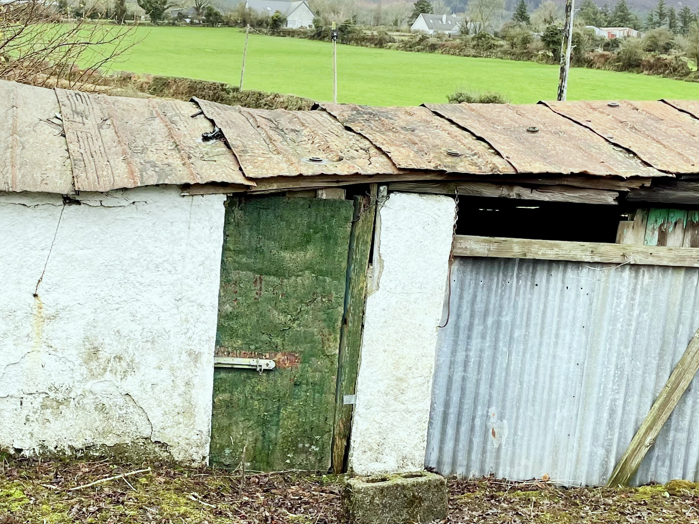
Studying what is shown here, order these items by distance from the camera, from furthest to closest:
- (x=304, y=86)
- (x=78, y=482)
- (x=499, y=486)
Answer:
1. (x=304, y=86)
2. (x=499, y=486)
3. (x=78, y=482)

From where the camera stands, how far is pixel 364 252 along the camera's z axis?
7476mm

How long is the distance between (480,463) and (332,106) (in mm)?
3354

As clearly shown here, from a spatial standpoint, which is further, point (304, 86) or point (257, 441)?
point (304, 86)

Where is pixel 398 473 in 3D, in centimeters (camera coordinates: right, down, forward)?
(37, 164, 769)

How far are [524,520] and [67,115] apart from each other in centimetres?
465

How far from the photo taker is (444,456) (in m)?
8.05

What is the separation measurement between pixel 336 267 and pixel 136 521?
2.40 metres

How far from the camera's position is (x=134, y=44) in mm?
14733

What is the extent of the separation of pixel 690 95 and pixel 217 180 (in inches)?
1086

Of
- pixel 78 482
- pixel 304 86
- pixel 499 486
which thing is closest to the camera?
pixel 78 482

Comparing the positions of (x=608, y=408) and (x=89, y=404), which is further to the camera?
(x=608, y=408)

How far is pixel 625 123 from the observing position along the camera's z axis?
8.97 meters

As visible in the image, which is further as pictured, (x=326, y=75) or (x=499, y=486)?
(x=326, y=75)

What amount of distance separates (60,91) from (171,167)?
80.5 inches

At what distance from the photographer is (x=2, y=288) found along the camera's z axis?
22.0 ft

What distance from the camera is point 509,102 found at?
29.0 m

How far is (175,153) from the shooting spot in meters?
7.25

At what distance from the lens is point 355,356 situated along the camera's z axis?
24.8ft

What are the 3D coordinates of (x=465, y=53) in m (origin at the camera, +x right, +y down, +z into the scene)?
(4.34, -8.04, 40.02)

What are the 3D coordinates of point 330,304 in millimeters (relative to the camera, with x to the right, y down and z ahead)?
(-155, 319, 7457)

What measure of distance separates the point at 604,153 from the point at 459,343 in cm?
184

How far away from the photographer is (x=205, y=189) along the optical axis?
7.00 meters
